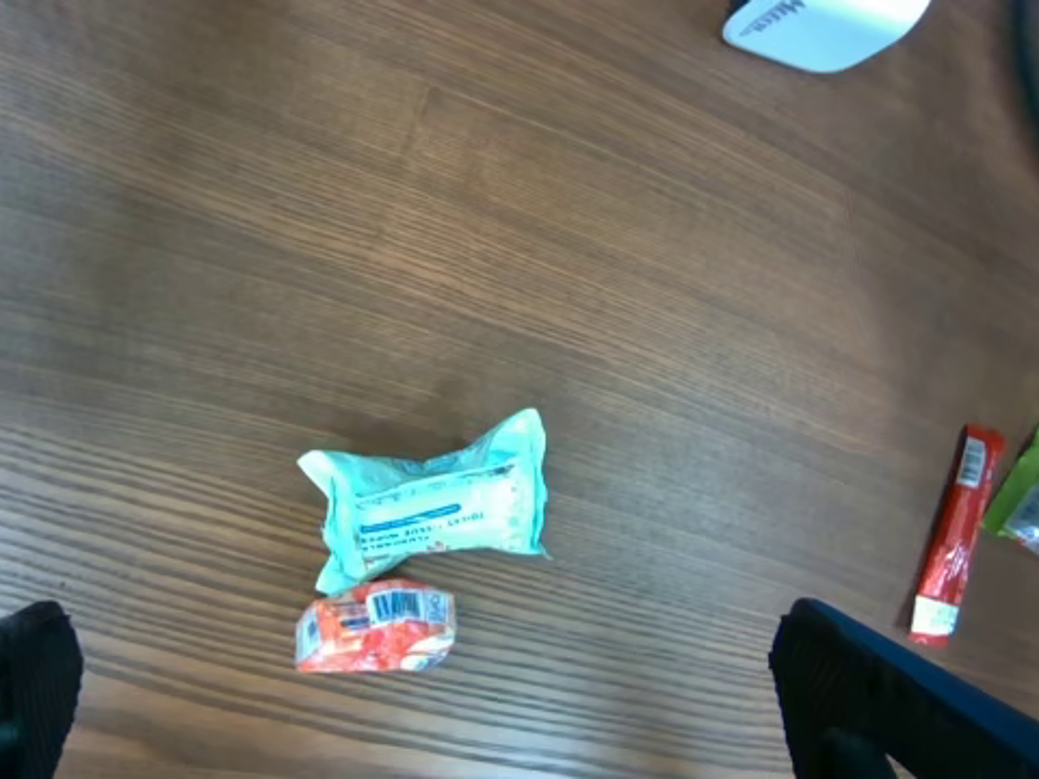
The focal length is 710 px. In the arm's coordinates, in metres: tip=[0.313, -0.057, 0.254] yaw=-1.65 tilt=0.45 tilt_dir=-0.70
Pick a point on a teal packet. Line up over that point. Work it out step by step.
Teal packet: pixel (455, 500)
Where the gripper would land: (285, 407)
Gap right in the picture ≈ 0.075 m
Gap up in the picture ≈ -0.041 m
Picture right, in the arm's axes = (cos(yaw), sin(yaw)) = (cos(-1.65), sin(-1.65)) = (-0.079, -0.997)
Picture up, in the arm's axes = (-sin(yaw), cos(yaw)) = (0.997, -0.079)
Move = gap right · picture right + gap up · picture up = 0.075 · (-0.079, -0.997) + (-0.041) · (0.997, -0.079) = (-0.047, -0.072) m
Goal = tip + move = (0.313, -0.057) + (-0.047, -0.072) = (0.266, -0.129) m
Distance to move = √((-0.047)² + (-0.072)²) = 0.086 m
Lined up to begin with (within 0.02 m)? 0.086 ≥ 0.02, so no
